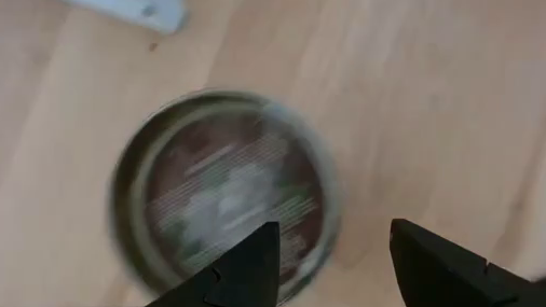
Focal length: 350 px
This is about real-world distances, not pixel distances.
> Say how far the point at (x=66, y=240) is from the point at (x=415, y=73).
22.1 centimeters
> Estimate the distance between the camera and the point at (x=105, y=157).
20.8 centimeters
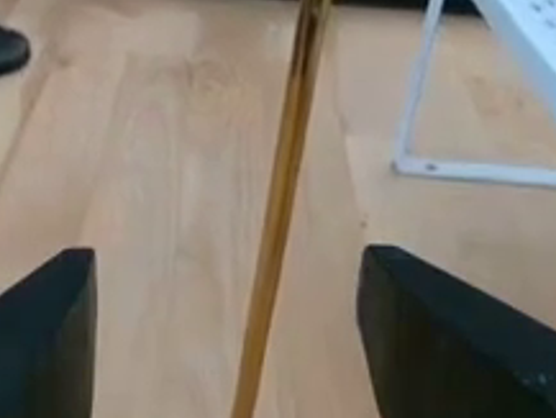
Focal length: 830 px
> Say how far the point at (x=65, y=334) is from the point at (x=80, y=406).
1.6 centimeters
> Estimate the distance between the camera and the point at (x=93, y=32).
58.1 centimeters
